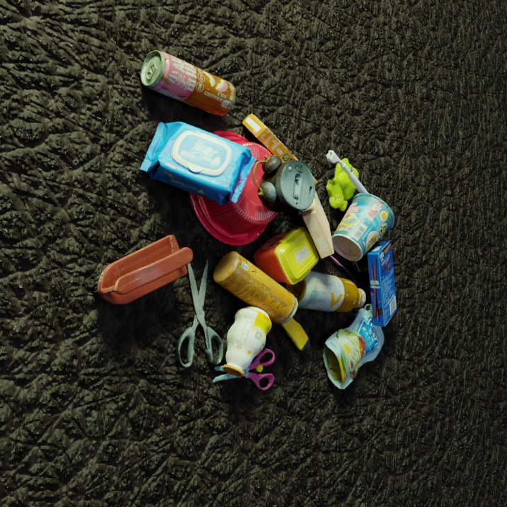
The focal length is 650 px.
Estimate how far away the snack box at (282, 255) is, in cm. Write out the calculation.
Opposite edges: (256, 265), (310, 237)
Real span across the line of sight ~ 10.5 cm
Apparent span = sqrt((310 - 256)**2 + (265 - 237)**2) = 61 px
Depth = focal length * real span / apparent span = 650 * 10.5 / 61 = 111.9 cm
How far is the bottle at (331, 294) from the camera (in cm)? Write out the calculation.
Opposite edges: (286, 287), (366, 297)
Real span across the line of sight ~ 14.8 cm
Apparent span = sqrt((366 - 286)**2 + (297 - 287)**2) = 81 px
Depth = focal length * real span / apparent span = 650 * 14.8 / 81 = 118.8 cm
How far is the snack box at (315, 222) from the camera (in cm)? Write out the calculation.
Opposite edges: (310, 205), (330, 255)
Real span across the line of sight ~ 9.7 cm
Apparent span = sqrt((330 - 310)**2 + (255 - 205)**2) = 54 px
Depth = focal length * real span / apparent span = 650 * 9.7 / 54 = 116.8 cm
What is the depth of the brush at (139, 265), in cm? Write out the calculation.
Opposite edges: (98, 293), (190, 248)
Real span across the line of sight ~ 14.2 cm
Apparent span = sqrt((190 - 98)**2 + (293 - 248)**2) = 102 px
Depth = focal length * real span / apparent span = 650 * 14.2 / 102 = 90.5 cm
